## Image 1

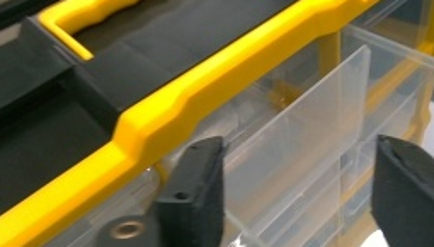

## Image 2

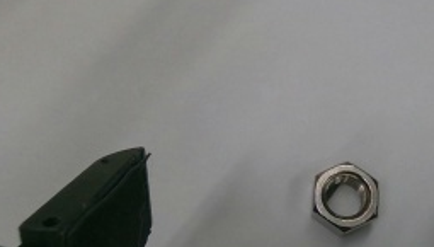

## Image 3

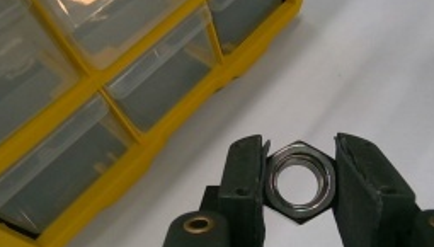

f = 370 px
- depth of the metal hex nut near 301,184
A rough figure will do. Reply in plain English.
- About 328 millimetres.
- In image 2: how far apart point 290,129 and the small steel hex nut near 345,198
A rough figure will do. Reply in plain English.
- approx 33 millimetres
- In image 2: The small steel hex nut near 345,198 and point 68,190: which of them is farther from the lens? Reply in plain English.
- I think the small steel hex nut near 345,198.
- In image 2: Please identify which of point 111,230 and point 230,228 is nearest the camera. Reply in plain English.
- Point 111,230.
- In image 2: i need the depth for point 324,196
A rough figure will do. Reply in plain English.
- Approximately 120 millimetres.
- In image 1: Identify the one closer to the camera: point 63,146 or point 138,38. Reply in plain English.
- Point 63,146, I think.
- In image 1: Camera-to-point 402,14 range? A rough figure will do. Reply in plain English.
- 249 millimetres, roughly.
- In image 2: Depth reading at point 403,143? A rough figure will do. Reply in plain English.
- 128 millimetres.
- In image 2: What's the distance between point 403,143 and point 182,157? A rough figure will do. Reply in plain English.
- Around 82 millimetres.
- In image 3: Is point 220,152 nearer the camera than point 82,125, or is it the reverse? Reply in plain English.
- Looks like point 82,125.
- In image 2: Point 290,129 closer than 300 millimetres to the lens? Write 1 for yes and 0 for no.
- 1
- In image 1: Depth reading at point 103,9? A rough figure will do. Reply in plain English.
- It's roughly 242 millimetres from the lens.
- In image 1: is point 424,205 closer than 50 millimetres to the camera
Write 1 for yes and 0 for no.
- 0
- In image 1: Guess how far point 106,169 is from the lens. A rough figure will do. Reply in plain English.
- Close to 140 millimetres.
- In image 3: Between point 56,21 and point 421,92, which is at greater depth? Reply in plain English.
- My answer is point 421,92.
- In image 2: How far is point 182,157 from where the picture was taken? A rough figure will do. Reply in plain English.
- Close to 142 millimetres.
